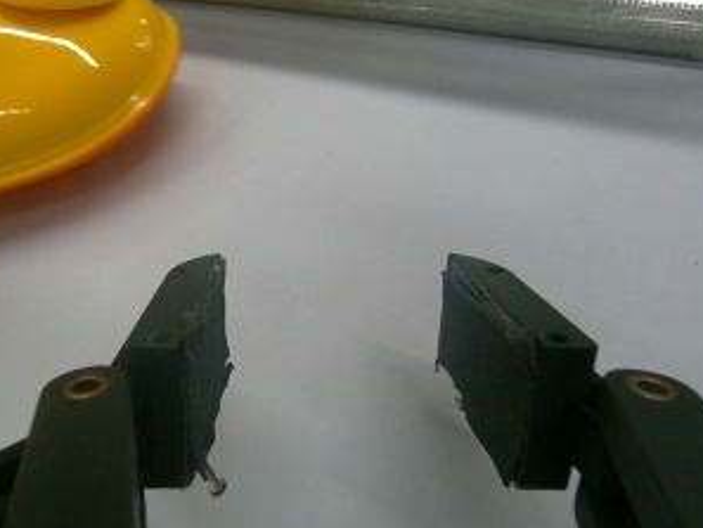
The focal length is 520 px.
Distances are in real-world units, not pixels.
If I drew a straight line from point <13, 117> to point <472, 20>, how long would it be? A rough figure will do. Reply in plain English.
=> Estimated: 18 cm.
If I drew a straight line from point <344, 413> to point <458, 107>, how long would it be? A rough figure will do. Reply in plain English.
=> Estimated: 12 cm.
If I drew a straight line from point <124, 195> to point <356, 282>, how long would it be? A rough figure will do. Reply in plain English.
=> Estimated: 9 cm.
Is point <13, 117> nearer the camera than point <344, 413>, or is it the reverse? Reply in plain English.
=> Point <344, 413> is nearer.
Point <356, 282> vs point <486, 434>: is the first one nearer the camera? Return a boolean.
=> False
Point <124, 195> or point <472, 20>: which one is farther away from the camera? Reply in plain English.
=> It's point <472, 20>.
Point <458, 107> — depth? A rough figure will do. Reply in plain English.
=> It's roughly 19 cm from the lens.
